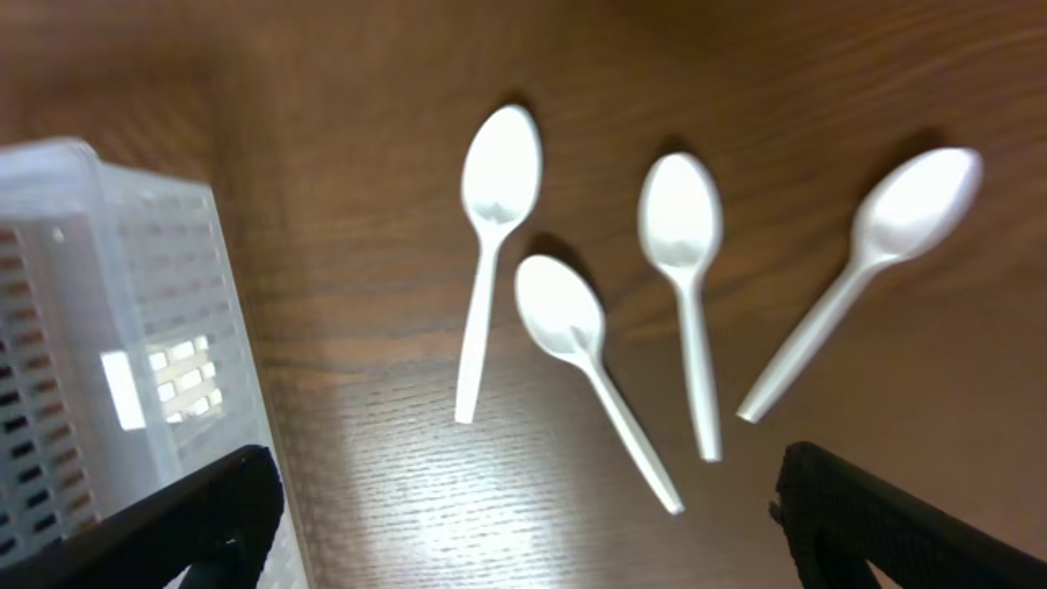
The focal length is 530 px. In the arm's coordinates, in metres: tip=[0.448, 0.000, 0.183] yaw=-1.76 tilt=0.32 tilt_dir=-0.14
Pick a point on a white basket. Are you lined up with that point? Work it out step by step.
White basket: at (157, 332)
Where the gripper would land: (526, 321)
Gap right in the image ≈ -0.150 m
Gap up in the image ≈ 0.004 m
Image right, in the arm's axes = (cos(yaw), sin(yaw)) = (cos(-1.76), sin(-1.76)) = (-0.188, -0.982)
Image up, in the arm's axes = (-sin(yaw), cos(yaw)) = (0.982, -0.188)
Move = gap right × image right + gap up × image up = -0.150 × (-0.188, -0.982) + 0.004 × (0.982, -0.188) = (0.032, 0.147) m
New position = tip + move = (0.448, 0.000) + (0.032, 0.147) = (0.480, 0.147) m
Distance to move = √(0.032² + 0.147²) = 0.150 m
Lined up (within 0.02 m)? 0.150 ≥ 0.02, so no
